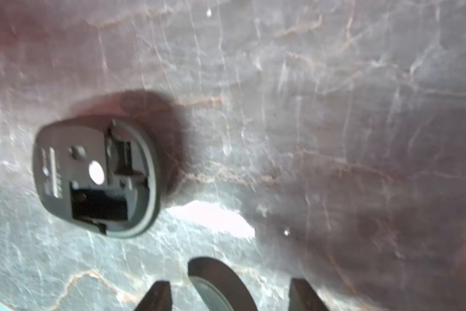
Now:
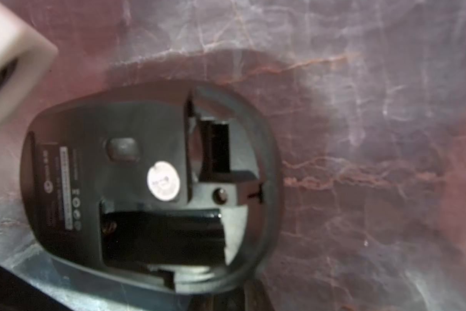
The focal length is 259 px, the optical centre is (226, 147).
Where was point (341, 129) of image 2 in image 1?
[218, 144]
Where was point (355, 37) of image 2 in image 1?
[225, 87]
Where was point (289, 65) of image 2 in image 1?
[190, 101]
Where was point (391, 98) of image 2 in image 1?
[245, 126]
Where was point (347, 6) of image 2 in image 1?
[221, 68]
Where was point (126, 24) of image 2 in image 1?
[103, 70]
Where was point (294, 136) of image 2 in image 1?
[193, 146]
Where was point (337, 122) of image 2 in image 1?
[216, 139]
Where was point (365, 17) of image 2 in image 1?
[230, 76]
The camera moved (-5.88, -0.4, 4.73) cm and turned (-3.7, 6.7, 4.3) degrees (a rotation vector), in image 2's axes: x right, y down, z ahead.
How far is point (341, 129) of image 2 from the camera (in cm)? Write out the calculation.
In image 1: (218, 144)
Lens distortion: small
Corrected for the turn = (218, 144) rotated by (3.7, -6.7, -4.3) degrees = (187, 129)
Parallax in x = 187 − 341 = -154 px
Pixels from centre = 187 − 226 = -39 px
Depth = (focal length × move right − pixels from centre × move ahead) / parallax = (259 × (-5.88) − (-39) × 4.73) / (-154) = (-1522.92 − (-184.47)) / (-154) = -1338.45 / (-154) = 8.7 cm
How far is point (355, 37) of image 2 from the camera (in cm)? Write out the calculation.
In image 1: (225, 87)
Lens distortion: small, but non-square pixels can throw off triangulation
Depth by eye ≈ 8.2 cm
